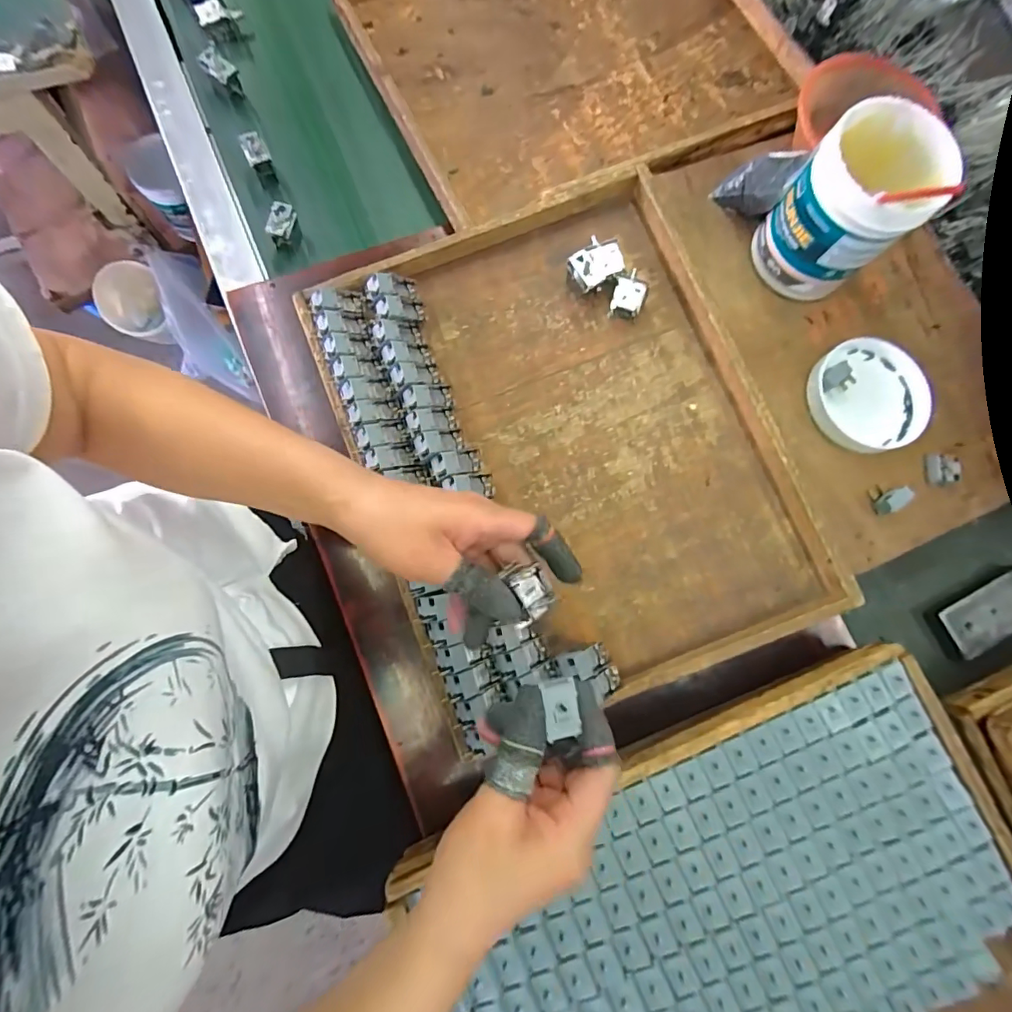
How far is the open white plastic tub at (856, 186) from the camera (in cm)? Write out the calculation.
Opposite edges: (753, 266), (946, 125)
Actual size: about 24.1 cm
Apparent size = sqrt((946 - 753)^2 + (266 - 125)^2) = 239 px
Focal length: about 480 px
Depth = focal length * actual size / apparent size = 480 * 24.1 / 239 = 48.4 cm
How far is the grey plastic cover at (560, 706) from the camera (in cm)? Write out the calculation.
Opposite edges: (556, 677), (566, 739)
Actual size: about 3.6 cm
Apparent size = sqrt((566 - 556)^2 + (739 - 677)^2) = 63 px
Depth = focal length * actual size / apparent size = 480 * 3.6 / 63 = 27.4 cm
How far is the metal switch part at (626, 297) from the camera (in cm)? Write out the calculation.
Opposite edges: (632, 270), (631, 319)
Actual size: about 5.1 cm
Apparent size = sqrt((632 - 631)^2 + (319 - 270)^2) = 49 px
Depth = focal length * actual size / apparent size = 480 * 5.1 / 49 = 50.0 cm
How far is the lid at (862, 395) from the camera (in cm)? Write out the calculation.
Opposite edges: (805, 396), (933, 396)
Actual size: about 13.8 cm
Apparent size = 933 - 805 = 128 px
Depth = focal length * actual size / apparent size = 480 * 13.8 / 128 = 51.8 cm
